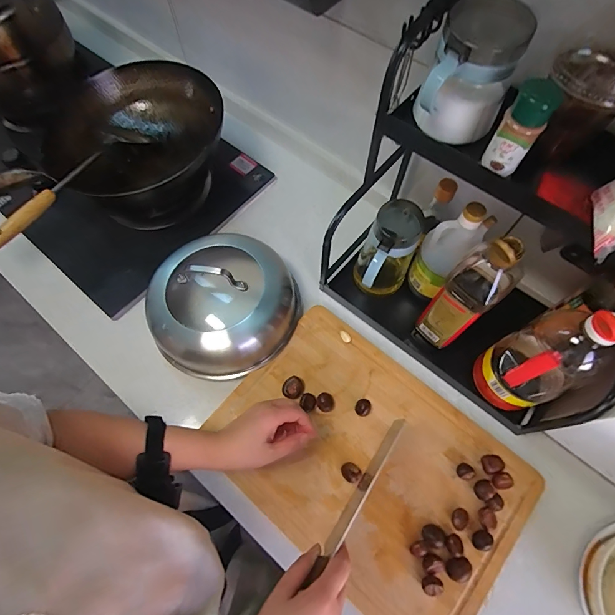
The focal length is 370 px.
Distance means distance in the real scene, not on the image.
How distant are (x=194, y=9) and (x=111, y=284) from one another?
60.3 cm

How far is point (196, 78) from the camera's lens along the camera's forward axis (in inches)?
25.62

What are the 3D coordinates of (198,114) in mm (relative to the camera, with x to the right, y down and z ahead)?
(-199, -350, 671)

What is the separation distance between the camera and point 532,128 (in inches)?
13.34

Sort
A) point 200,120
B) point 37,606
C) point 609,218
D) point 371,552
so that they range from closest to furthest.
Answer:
point 37,606, point 609,218, point 371,552, point 200,120

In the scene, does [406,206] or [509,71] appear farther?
[406,206]

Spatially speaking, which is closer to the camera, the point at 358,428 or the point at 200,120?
the point at 358,428

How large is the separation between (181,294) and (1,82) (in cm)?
50.4

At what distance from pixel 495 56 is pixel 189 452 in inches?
20.77

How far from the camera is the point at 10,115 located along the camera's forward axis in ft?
2.426

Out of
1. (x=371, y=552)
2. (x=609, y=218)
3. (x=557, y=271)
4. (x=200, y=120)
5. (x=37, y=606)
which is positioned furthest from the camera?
(x=200, y=120)

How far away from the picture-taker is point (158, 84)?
2.207 feet

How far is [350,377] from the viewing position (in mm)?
593

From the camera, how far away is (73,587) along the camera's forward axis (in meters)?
0.235

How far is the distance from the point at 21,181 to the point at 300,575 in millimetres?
655

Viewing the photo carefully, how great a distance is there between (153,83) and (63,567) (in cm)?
73.1

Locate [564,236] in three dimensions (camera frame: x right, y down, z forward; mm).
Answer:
(366, -102, 527)

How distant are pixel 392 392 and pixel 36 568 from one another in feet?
1.554

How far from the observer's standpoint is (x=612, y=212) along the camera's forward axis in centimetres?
33.6

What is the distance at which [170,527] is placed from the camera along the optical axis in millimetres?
352

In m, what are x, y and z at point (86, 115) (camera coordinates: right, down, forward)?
(-0.420, -0.365, 0.702)

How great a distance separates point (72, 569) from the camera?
0.797 ft

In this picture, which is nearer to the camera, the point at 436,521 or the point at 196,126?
the point at 436,521
